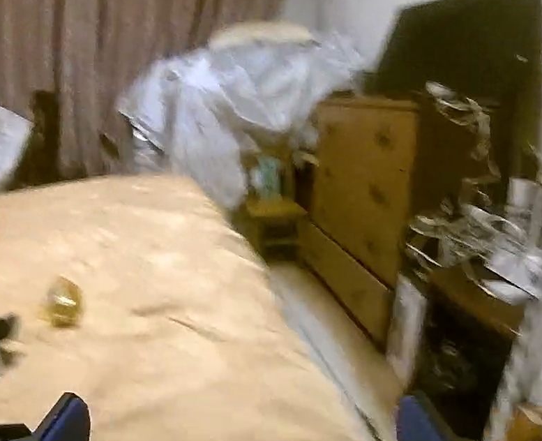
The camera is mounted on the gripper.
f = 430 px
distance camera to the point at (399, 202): 124.8 centimetres
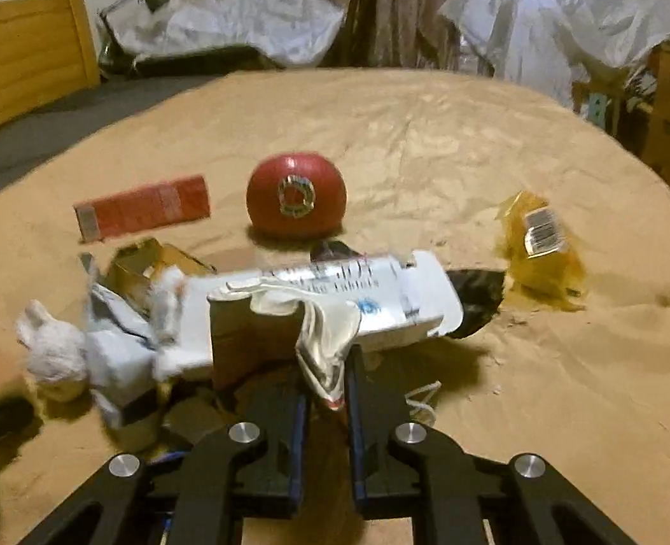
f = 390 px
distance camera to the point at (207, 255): 27.1 centimetres
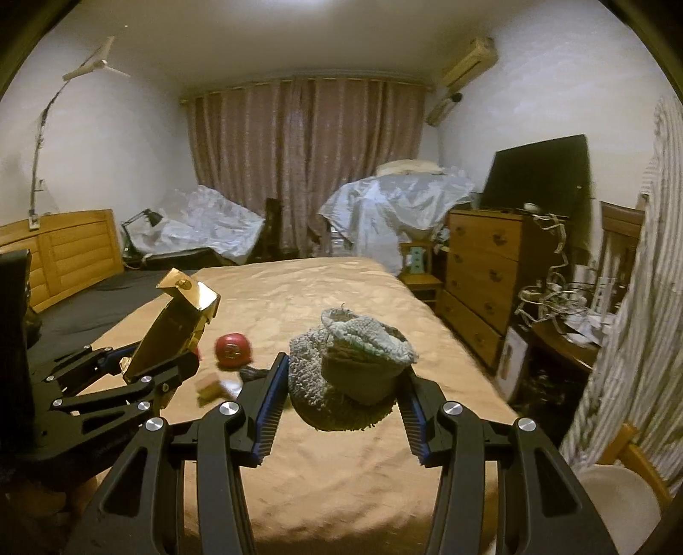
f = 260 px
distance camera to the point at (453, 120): 204.4 centimetres
